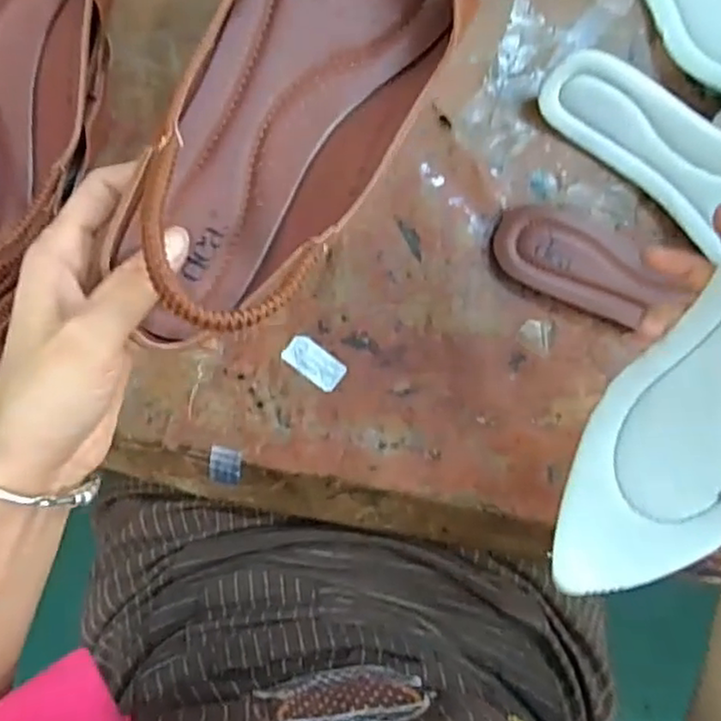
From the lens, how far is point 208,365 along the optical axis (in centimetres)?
43.4

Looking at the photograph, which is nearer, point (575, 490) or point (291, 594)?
point (575, 490)

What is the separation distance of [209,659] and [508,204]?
339 mm

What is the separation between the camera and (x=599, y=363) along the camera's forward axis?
17.82 inches

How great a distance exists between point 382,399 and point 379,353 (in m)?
0.030

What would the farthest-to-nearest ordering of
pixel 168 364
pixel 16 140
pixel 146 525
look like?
pixel 146 525 > pixel 168 364 > pixel 16 140

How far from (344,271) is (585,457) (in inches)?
7.13

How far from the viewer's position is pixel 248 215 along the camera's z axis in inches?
10.74

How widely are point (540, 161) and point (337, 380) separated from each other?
0.197 m

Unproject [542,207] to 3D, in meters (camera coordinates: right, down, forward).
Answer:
(0.117, -0.102, 0.444)

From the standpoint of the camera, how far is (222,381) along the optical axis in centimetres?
43.5

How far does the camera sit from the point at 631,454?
363 mm

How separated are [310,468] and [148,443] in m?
0.107

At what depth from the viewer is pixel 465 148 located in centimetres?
44.1

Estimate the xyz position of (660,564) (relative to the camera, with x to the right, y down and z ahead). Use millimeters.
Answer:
(142, 95, 349)

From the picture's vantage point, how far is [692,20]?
0.430 meters

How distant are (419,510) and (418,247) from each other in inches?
6.77

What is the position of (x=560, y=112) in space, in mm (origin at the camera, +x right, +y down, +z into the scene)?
(127, -161, 431)

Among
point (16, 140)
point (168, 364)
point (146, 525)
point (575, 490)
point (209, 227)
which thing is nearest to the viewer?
point (209, 227)

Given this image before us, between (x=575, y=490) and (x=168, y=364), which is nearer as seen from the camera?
(x=575, y=490)

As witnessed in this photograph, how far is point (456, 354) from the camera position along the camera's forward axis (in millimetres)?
448

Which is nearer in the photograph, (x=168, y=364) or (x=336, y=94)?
(x=336, y=94)

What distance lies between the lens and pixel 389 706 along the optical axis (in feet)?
1.105
